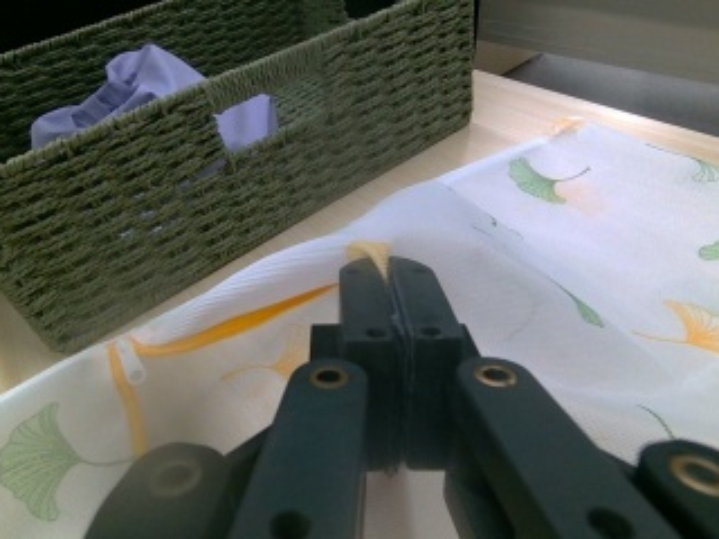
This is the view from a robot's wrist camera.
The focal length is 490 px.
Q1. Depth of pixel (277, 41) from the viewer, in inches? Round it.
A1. 22 inches.

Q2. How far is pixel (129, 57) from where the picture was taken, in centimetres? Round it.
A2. 41 centimetres.

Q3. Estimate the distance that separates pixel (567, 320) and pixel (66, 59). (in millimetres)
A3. 469 millimetres.

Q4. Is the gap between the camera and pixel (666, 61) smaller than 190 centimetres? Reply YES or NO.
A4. YES.

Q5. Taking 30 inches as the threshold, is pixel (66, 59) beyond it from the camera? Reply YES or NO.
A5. NO.

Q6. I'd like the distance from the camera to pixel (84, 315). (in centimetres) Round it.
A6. 29 centimetres.

